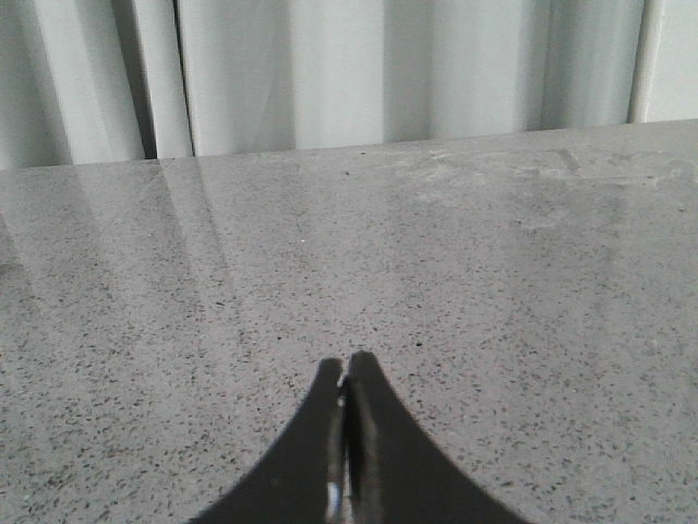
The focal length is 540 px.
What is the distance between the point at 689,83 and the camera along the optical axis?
0.630 m

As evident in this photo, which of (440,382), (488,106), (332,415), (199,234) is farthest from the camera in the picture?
(488,106)

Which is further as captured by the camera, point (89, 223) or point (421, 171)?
point (421, 171)

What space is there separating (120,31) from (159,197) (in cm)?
22.4

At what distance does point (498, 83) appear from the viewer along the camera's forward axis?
2.075 ft

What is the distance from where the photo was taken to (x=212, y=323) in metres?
0.308

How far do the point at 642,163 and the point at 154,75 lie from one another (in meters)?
0.519

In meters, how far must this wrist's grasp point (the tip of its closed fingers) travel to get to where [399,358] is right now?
0.154

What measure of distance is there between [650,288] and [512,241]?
9.4cm

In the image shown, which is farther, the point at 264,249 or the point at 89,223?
the point at 89,223

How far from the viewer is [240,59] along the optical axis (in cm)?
61.5

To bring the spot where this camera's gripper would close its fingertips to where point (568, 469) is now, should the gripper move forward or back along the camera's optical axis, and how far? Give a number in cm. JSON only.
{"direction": "forward", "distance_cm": 8.4}

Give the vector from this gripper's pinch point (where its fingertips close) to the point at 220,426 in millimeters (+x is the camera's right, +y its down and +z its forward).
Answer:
(-57, 44, 116)

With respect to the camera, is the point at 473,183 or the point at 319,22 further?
the point at 319,22

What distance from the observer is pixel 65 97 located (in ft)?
2.049

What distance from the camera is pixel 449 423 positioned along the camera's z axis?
0.226 m

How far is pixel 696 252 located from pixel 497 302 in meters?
0.145

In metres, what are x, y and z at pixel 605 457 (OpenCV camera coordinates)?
(0.098, 0.079, 0.205)

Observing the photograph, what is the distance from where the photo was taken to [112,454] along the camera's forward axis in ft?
0.729

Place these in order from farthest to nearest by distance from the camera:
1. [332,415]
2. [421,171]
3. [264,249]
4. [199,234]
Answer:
[421,171], [199,234], [264,249], [332,415]

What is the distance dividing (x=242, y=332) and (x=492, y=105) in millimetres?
471

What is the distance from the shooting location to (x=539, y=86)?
0.646 m

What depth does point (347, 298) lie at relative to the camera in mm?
324

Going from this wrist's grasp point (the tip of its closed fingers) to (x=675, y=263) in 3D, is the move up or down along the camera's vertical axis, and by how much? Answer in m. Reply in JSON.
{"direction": "up", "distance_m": 0.023}

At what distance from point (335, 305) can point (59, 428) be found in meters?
0.151

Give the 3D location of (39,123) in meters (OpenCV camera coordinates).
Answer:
(-0.374, -0.153, 0.664)

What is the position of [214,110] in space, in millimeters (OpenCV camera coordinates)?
(-153, -162, 631)
